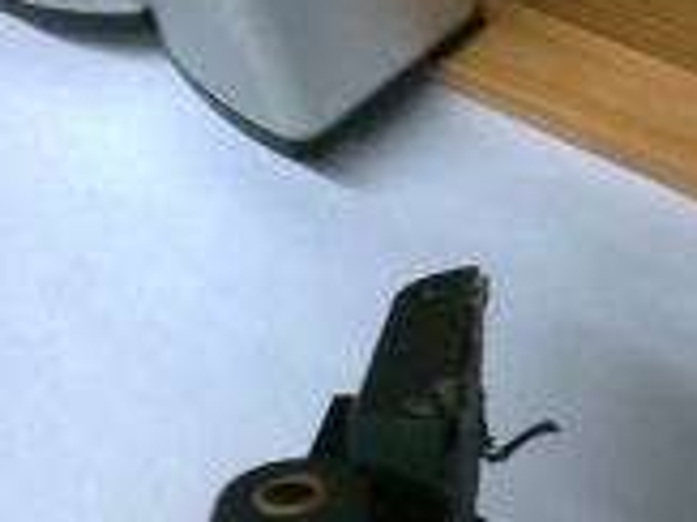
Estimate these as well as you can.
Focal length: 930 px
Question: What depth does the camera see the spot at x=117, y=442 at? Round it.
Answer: approx. 0.18 m

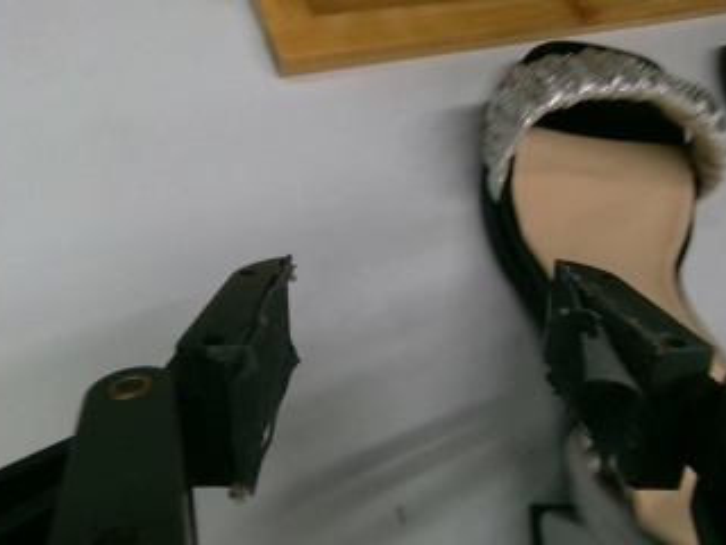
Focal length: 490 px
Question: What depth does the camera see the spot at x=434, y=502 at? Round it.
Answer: approx. 0.14 m

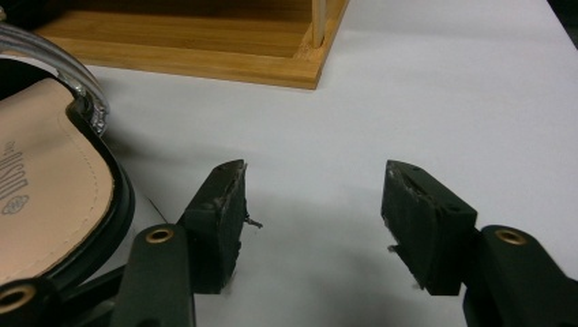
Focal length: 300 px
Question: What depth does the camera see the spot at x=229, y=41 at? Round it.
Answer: approx. 0.23 m

